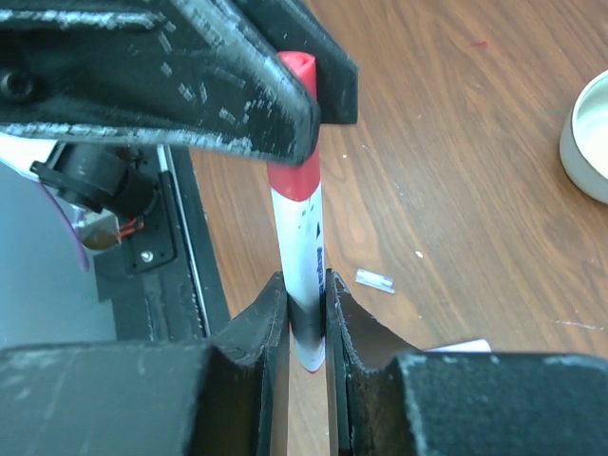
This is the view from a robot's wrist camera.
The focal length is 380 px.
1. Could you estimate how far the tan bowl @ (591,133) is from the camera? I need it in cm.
40.0 cm.
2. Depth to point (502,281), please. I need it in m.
0.383 m.
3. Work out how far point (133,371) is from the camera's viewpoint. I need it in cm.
3.3 cm.
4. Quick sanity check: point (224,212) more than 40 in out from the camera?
No.
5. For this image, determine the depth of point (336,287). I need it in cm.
12.1 cm.
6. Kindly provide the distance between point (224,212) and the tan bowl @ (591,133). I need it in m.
0.430 m.
